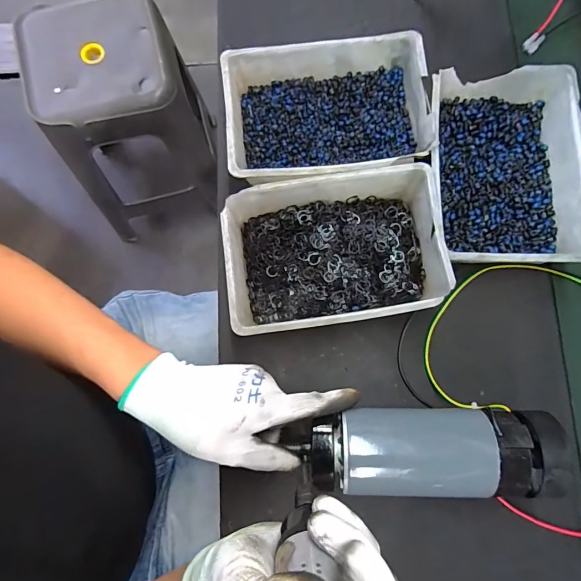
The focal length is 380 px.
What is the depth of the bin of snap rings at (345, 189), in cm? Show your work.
Endpoints: (224, 267), (444, 236)
True size ≈ 22.0 cm
Size in the image = √((444 - 224)² + (267 - 236)²) = 222 px
Distance = focal length · true size / size in the image = 380 · 22.0 / 222 = 37.7 cm
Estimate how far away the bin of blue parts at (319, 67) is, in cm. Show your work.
Endpoints: (226, 125), (429, 104)
True size ≈ 21.5 cm
Size in the image = √((429 - 226)² + (125 - 104)²) = 204 px
Distance = focal length · true size / size in the image = 380 · 21.5 / 204 = 40.0 cm
